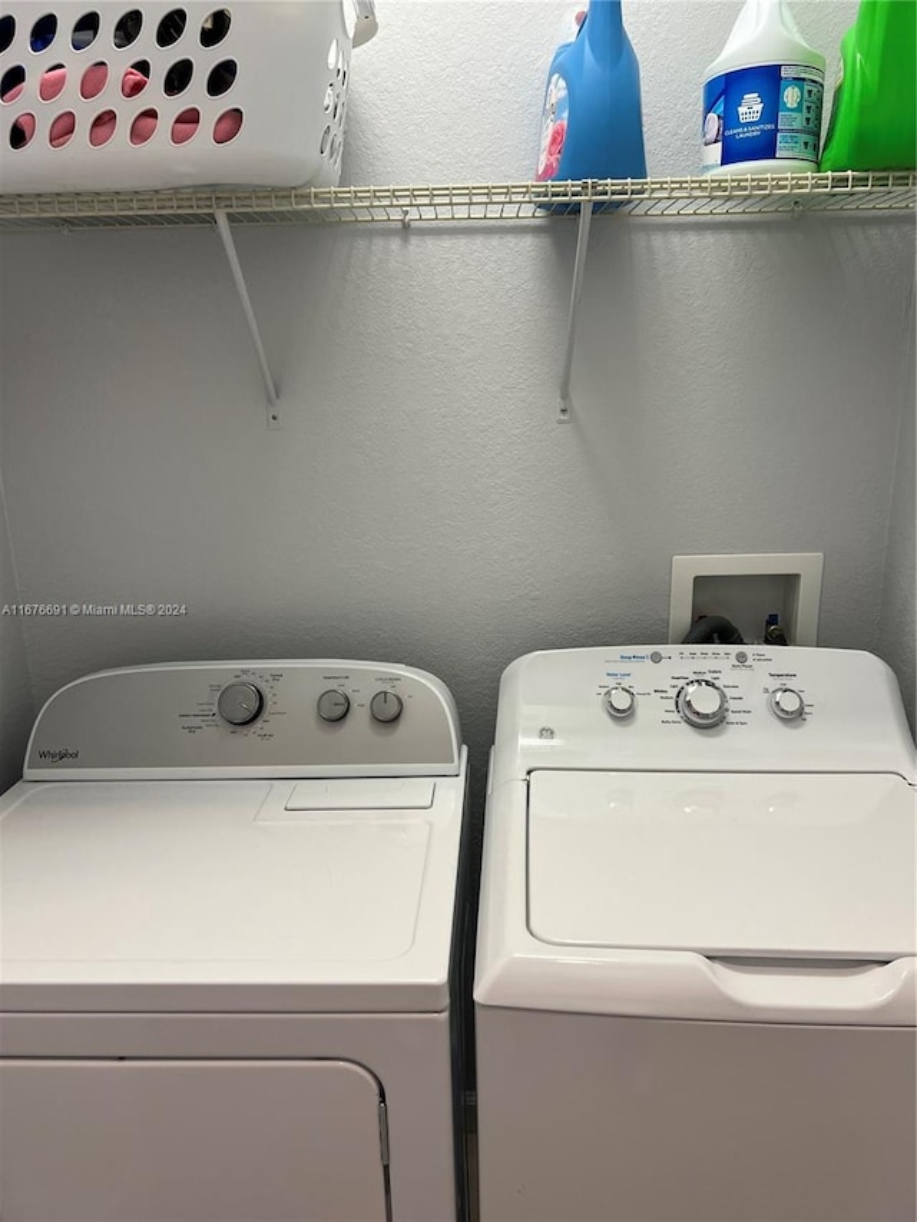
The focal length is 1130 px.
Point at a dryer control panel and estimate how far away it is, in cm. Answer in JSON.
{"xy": [248, 724], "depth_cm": 169.9}
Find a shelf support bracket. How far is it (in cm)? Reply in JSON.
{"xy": [575, 311], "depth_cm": 163.9}
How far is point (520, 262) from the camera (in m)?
1.698
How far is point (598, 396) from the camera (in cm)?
174.6
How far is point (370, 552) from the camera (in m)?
1.828
